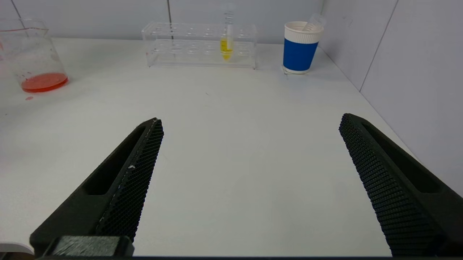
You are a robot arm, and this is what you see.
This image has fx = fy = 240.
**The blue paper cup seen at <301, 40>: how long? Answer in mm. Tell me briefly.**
The longest measurement of the blue paper cup seen at <301, 40> is around 112 mm.

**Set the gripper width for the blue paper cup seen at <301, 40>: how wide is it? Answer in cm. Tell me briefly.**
The estimated width of the blue paper cup seen at <301, 40> is 6 cm.

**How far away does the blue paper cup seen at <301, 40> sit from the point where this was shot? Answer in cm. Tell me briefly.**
In camera coordinates, the blue paper cup seen at <301, 40> has a depth of 45 cm.

